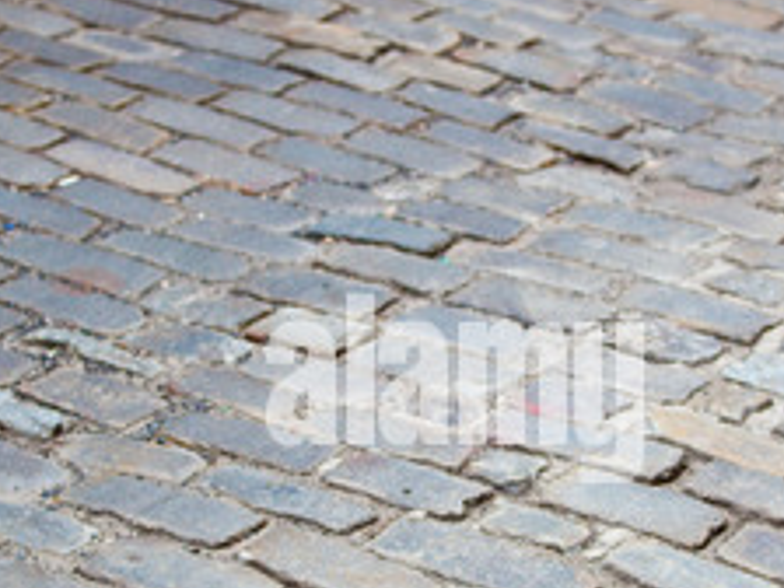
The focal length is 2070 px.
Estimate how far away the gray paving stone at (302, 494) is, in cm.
357.8
